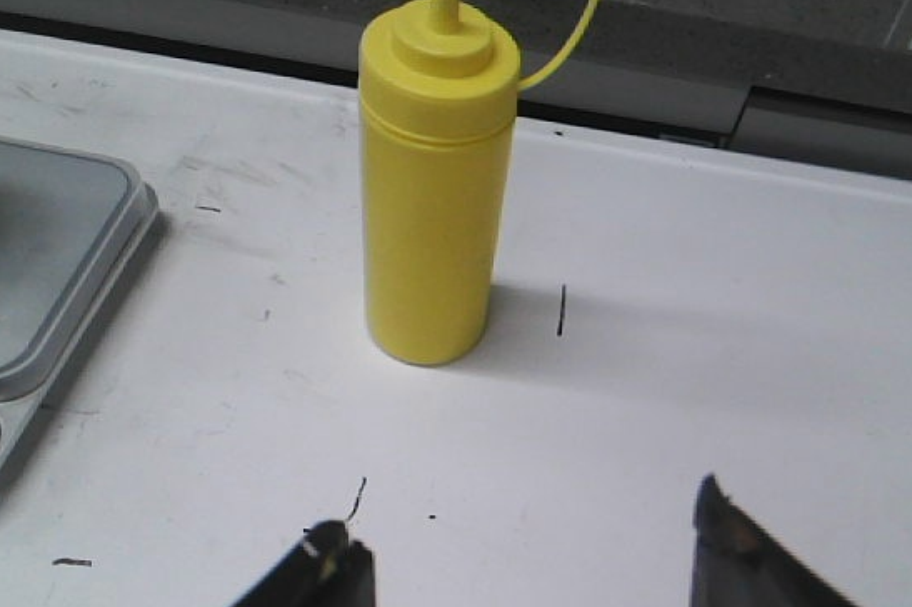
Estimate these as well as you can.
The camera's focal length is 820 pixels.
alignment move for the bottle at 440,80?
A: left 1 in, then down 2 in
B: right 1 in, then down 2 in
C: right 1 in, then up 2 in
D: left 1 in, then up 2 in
D
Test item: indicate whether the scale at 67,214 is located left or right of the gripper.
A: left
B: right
A
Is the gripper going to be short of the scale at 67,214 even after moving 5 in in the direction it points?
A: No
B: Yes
B
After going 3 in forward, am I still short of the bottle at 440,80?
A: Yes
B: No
A
